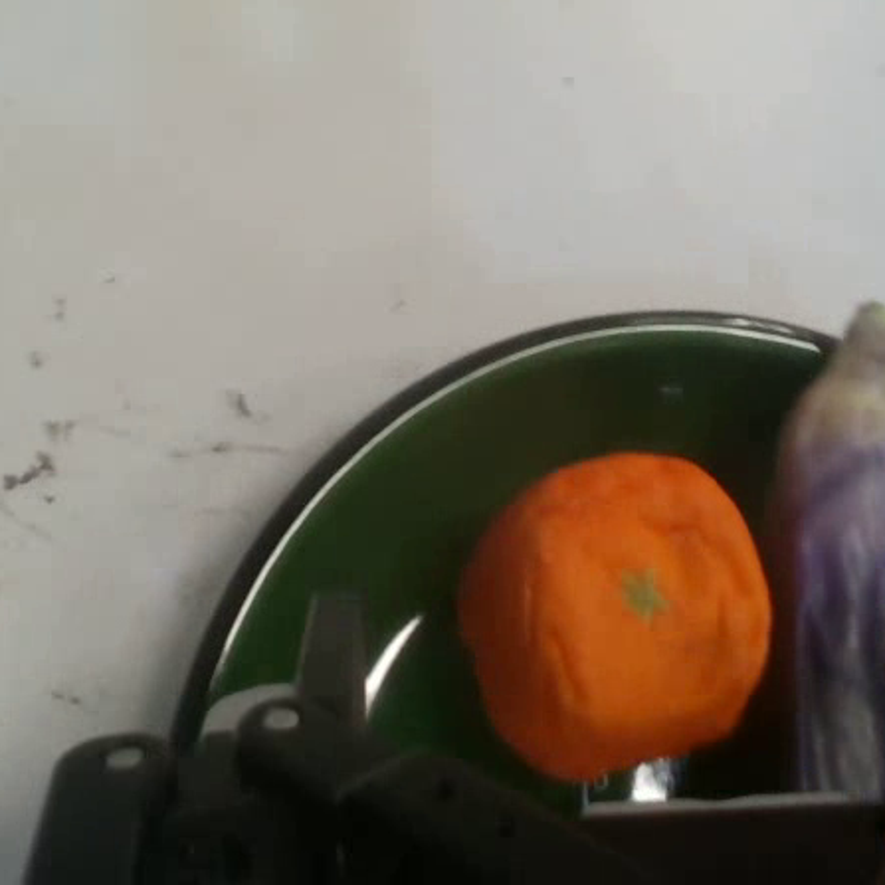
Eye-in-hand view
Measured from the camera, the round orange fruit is 0.226m away.
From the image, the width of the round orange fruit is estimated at 0.062m.
